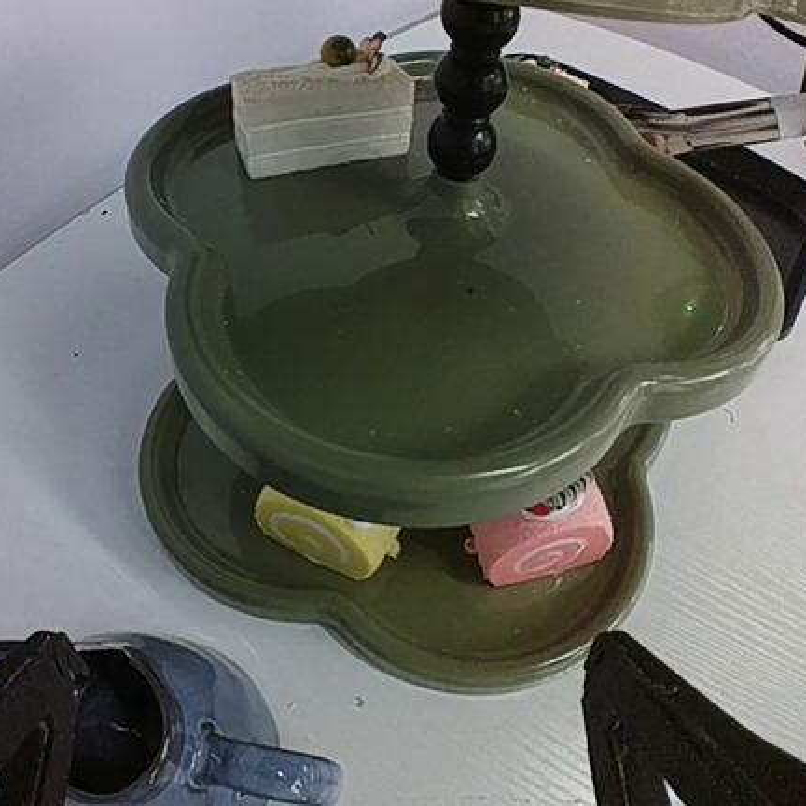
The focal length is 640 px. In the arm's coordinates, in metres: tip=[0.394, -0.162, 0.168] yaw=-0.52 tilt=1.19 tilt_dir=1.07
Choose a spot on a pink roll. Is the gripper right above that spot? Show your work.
Pink roll: at (558, 536)
Where the gripper would land: (355, 767)
Offset right in the picture ≈ 0.082 m
Offset up in the picture ≈ 0.079 m
Picture right, in the arm's axes = (cos(yaw), sin(yaw)) = (cos(-0.52), sin(-0.52)) = (0.868, -0.497)
Picture up, in the arm's axes = (-sin(yaw), cos(yaw)) = (0.497, 0.868)
Move = offset right × picture right + offset up × picture up = 0.082 × (0.868, -0.497) + 0.079 × (0.497, 0.868) = (0.110, 0.028) m
Target = tip + move = (0.394, -0.162) + (0.110, 0.028) = (0.504, -0.134) m
Length of the move = √(0.110² + 0.028²) = 0.114 m
Lined up (within 0.02 m)? 0.114 ≥ 0.02, so no
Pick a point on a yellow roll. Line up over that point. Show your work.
Yellow roll: at (346, 545)
Where the gripper would land: (355, 767)
Offset right in the picture ≈ -0.002 m
Offset up in the picture ≈ 0.083 m
Picture right, in the arm's axes = (cos(yaw), sin(yaw)) = (cos(-0.52), sin(-0.52)) = (0.868, -0.497)
Picture up, in the arm's axes = (-sin(yaw), cos(yaw)) = (0.497, 0.868)
Move = offset right × picture right + offset up × picture up = -0.002 × (0.868, -0.497) + 0.083 × (0.497, 0.868) = (0.040, 0.073) m
Target = tip + move = (0.394, -0.162) + (0.040, 0.073) = (0.434, -0.089) m
Length of the move = √(0.040² + 0.073²) = 0.083 m
Already lined up (within 0.02 m)? 0.083 ≥ 0.02, so no
